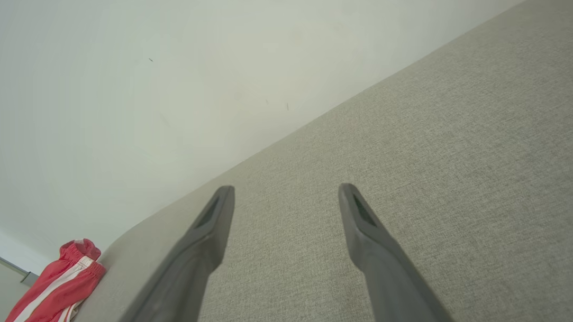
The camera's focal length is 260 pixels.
camera depth of the surface at [198, 251]: 3.1 in.
the surface at [298, 150] depth: 15.1 in.
camera depth of the surface at [413, 146]: 9.6 in.
the surface at [88, 121] z distance from camera: 27.1 in.
